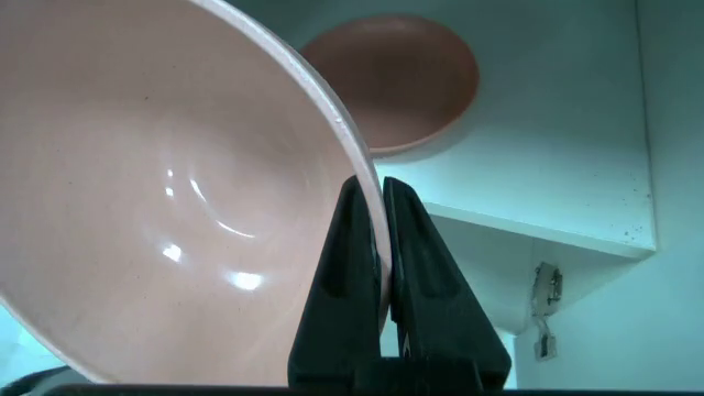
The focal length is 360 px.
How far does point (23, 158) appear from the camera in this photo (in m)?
0.141

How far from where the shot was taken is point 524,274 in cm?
48.9

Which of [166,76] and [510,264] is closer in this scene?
[166,76]

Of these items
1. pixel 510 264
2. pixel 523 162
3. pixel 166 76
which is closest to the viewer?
pixel 166 76

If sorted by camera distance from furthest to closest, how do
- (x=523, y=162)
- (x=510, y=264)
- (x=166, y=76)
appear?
(x=510, y=264)
(x=523, y=162)
(x=166, y=76)

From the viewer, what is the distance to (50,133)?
0.472ft

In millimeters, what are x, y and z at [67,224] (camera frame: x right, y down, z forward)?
(-123, 11, 153)

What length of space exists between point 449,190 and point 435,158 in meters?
0.032

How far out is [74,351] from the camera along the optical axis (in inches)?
5.73

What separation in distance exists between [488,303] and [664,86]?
0.325 m

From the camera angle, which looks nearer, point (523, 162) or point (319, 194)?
point (319, 194)

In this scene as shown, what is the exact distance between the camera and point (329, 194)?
14.2 cm

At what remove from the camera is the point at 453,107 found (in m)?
0.304

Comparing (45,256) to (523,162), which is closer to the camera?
(45,256)

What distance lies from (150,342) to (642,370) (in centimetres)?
26.4

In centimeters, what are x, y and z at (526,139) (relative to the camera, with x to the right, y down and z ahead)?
(14.1, -4.9, 28.9)

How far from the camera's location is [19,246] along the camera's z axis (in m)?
0.143

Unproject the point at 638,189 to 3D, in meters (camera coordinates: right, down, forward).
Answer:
(0.201, -0.007, 0.250)

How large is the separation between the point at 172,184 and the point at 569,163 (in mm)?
270

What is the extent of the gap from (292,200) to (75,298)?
102 millimetres

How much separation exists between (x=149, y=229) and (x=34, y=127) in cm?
5.9

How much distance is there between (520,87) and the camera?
319 millimetres

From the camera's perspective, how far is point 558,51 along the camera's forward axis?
33.6 cm
